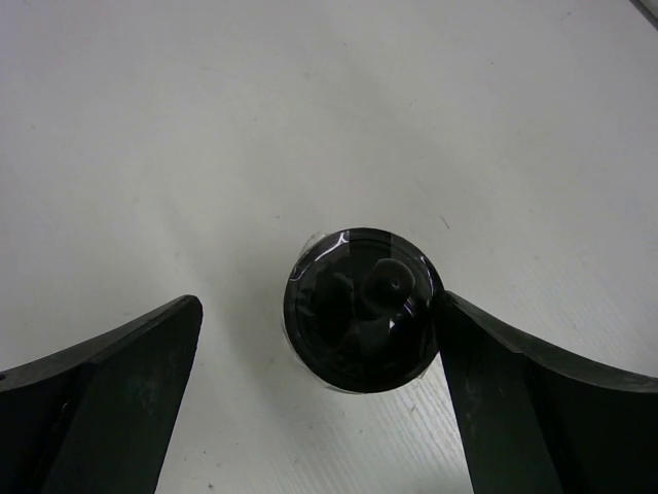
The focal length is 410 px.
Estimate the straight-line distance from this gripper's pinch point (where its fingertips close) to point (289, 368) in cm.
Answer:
11.0

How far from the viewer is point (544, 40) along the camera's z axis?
0.335 metres

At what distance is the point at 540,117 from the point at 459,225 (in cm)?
11.7

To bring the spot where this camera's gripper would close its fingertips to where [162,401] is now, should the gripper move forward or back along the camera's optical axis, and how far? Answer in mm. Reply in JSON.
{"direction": "back", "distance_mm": 32}

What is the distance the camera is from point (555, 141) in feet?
1.005

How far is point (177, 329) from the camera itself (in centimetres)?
12.7

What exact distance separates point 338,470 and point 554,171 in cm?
25.4

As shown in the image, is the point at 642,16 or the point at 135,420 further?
the point at 642,16

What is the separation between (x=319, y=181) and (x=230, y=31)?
0.473ft

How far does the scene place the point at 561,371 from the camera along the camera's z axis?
0.075 metres

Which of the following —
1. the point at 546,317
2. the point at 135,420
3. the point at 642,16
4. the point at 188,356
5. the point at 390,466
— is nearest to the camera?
the point at 135,420

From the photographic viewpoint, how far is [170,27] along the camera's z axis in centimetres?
31.0

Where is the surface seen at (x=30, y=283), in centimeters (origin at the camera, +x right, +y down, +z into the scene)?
(-18.4, 2.1, 24.6)

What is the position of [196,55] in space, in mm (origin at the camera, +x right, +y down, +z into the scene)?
(-101, -147, 304)

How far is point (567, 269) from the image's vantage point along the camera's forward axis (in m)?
0.277

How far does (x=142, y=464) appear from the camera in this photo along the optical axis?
0.104m

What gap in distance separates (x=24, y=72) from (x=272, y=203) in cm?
20.6

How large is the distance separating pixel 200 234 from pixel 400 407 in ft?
0.541

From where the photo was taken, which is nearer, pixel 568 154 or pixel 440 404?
pixel 440 404

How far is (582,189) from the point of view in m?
0.296

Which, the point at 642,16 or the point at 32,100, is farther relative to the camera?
the point at 642,16

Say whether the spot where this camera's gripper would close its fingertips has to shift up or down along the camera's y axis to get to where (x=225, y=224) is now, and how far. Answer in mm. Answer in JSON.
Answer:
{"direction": "up", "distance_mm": 36}

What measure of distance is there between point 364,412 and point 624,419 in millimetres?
203

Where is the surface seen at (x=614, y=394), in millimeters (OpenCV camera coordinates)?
(39, 20, 55)

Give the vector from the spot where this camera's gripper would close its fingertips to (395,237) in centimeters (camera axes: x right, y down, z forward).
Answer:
(2.9, -2.4, 0.4)

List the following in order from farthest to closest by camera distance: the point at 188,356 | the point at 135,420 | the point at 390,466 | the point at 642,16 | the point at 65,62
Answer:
the point at 642,16 → the point at 65,62 → the point at 390,466 → the point at 188,356 → the point at 135,420

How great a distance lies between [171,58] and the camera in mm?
301
